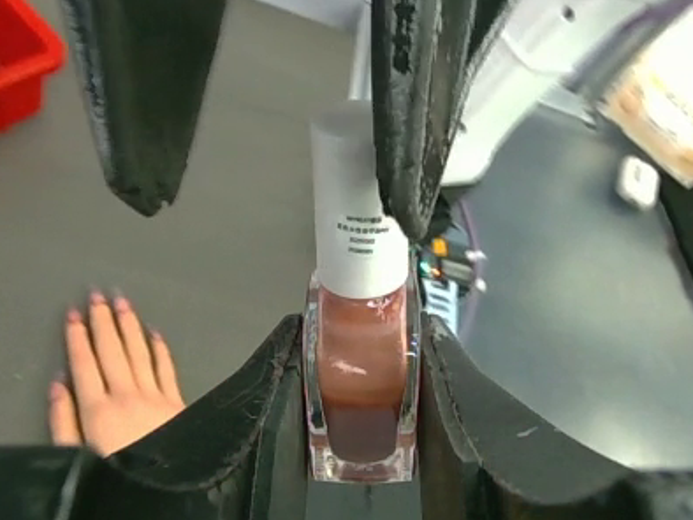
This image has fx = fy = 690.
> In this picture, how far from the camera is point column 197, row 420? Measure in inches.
3.6 inches
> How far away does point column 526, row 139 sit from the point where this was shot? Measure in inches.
30.5 inches
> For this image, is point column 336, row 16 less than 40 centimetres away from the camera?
No
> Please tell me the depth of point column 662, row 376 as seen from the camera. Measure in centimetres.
67.6 centimetres
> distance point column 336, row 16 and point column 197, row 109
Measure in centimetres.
72.3 centimetres
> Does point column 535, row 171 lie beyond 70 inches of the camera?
No
